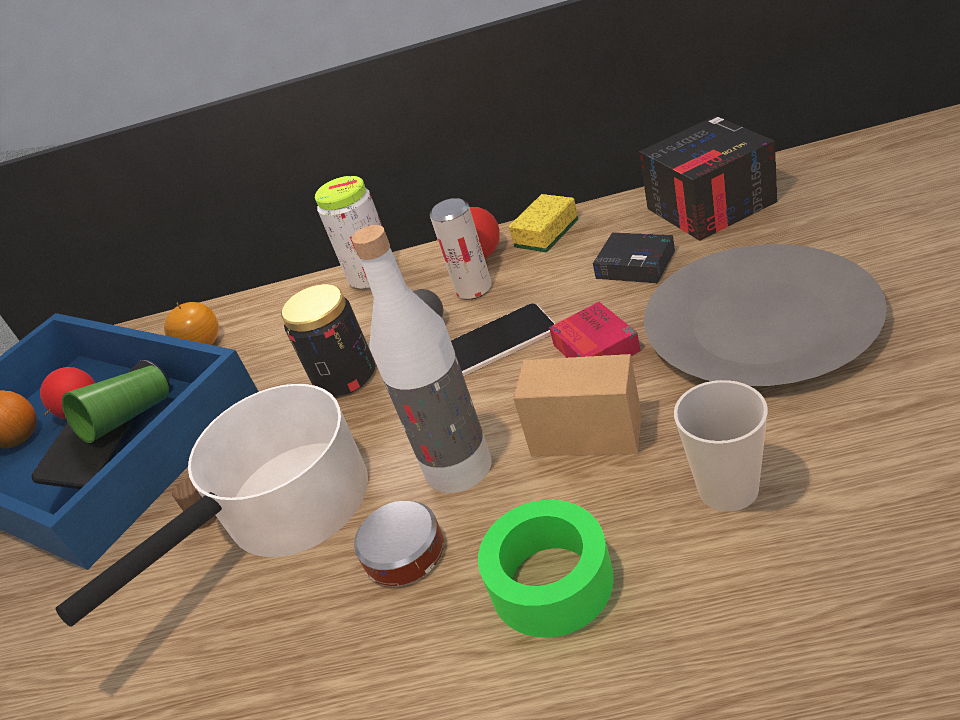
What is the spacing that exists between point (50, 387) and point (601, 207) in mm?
816

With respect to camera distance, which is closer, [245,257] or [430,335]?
[430,335]

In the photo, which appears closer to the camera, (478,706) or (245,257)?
(478,706)

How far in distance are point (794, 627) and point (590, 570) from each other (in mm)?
169

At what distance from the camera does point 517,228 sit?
1.217m

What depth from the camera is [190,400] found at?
3.394 feet

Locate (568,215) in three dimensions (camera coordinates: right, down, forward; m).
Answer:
(0.129, -0.211, 1.237)

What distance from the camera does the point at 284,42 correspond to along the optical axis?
4.057 metres

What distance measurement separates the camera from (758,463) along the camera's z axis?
0.758 meters

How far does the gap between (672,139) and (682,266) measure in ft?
0.654

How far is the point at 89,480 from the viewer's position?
39.07 inches

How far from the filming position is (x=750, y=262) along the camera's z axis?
1.053 metres

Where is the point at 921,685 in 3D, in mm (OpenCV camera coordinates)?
(328, 242, 628)

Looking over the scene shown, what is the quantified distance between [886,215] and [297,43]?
3.529 m

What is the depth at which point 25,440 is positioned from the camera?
3.809 ft

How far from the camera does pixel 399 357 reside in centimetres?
78.5

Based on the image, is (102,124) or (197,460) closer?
(197,460)
